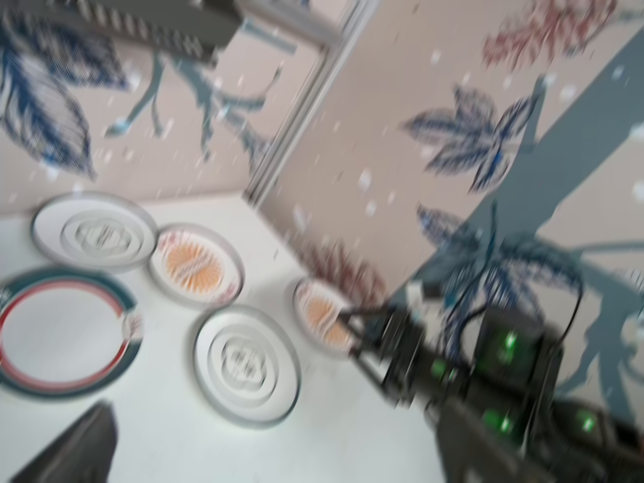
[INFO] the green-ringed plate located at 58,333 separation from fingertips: 430 mm
